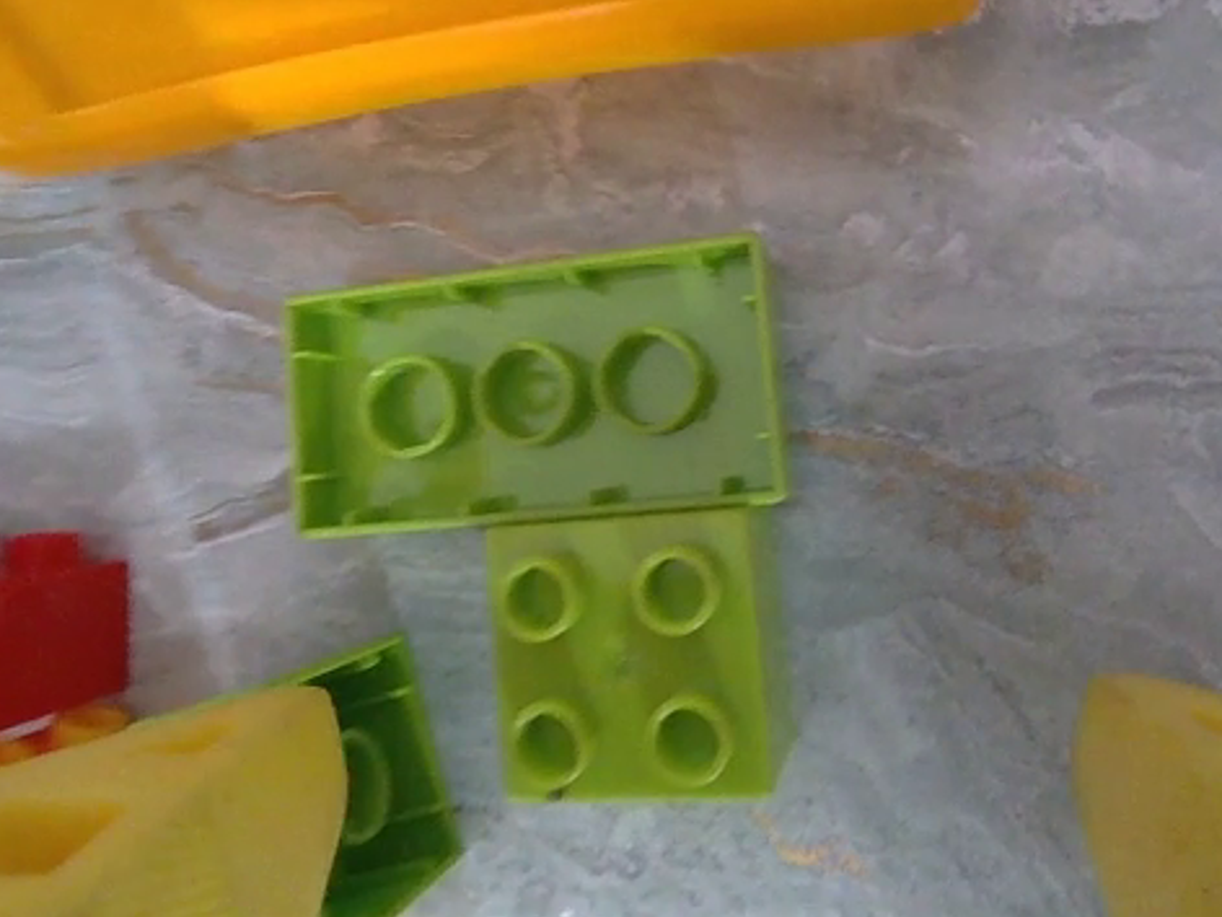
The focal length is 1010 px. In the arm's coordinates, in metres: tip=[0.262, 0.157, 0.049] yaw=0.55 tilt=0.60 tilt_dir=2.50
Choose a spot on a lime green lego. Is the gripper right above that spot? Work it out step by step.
Lime green lego: at (397, 845)
Going straight down, the gripper lands at: (747, 690)
Error right in the picture: about -0.049 m
Error up in the picture: about -0.024 m
Picture right, in the arm's axes = (cos(yaw), sin(yaw)) = (cos(0.55), sin(0.55)) = (0.853, 0.523)
Picture up, in the arm's axes = (-sin(yaw), cos(yaw)) = (-0.523, 0.853)
Move = error right * picture right + error up * picture up = -0.049 * (0.853, 0.523) + (-0.024) * (-0.523, 0.853) = (-0.029, -0.046) m
Goal = tip + move = (0.262, 0.157) + (-0.029, -0.046) = (0.233, 0.111) m
Distance to move = sqrt((-0.029)^2 + (-0.046)^2) = 0.054 m
Lined up (within 0.02 m)? 0.054 >= 0.02, so no
